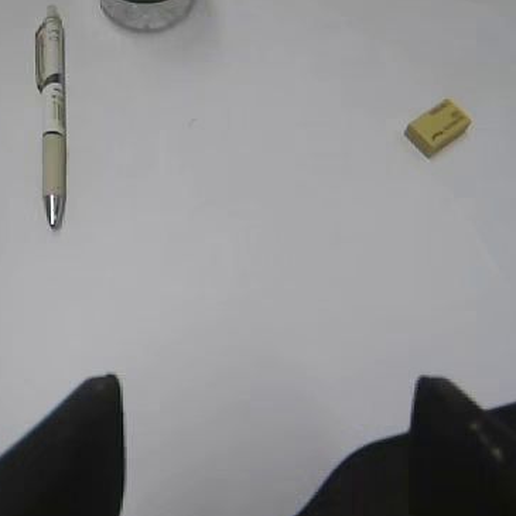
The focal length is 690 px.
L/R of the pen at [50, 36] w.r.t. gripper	left
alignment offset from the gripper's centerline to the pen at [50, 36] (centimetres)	left 12.2 / up 4.1
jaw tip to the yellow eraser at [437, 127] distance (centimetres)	31.8
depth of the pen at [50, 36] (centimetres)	40.8
